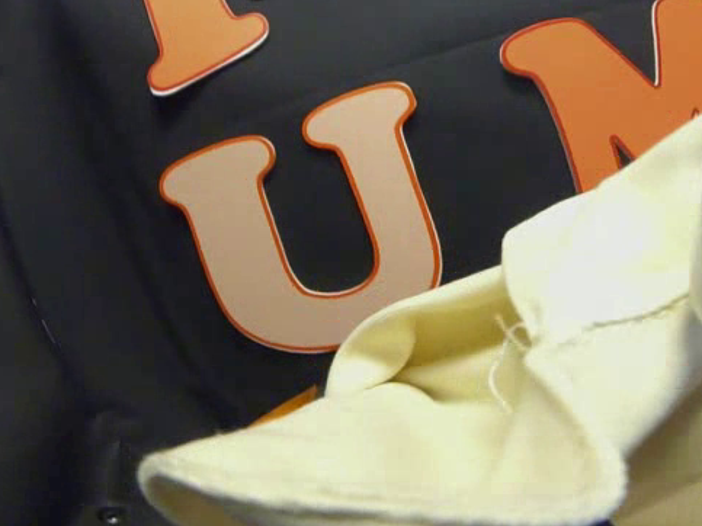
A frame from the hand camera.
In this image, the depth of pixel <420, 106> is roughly 0.50 meters.
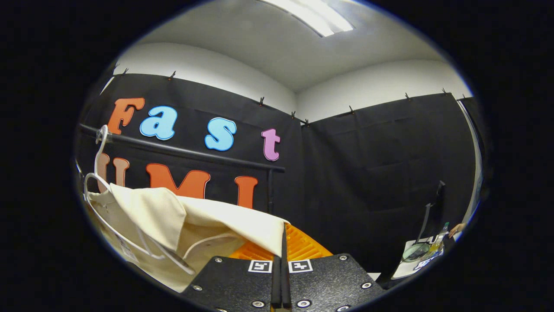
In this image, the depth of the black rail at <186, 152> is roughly 0.22 meters.
